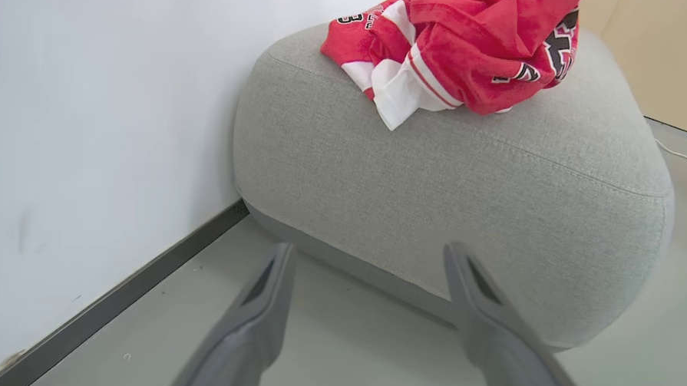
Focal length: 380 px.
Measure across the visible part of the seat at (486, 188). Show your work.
True size ≈ 54.0 cm
Edge pixels: (234, 182), (673, 193)
Apparent size = √((673 − 234)² + (193 − 182)²) = 439 px
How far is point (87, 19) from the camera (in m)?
0.32
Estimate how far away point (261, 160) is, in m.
0.50
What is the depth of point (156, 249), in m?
0.53
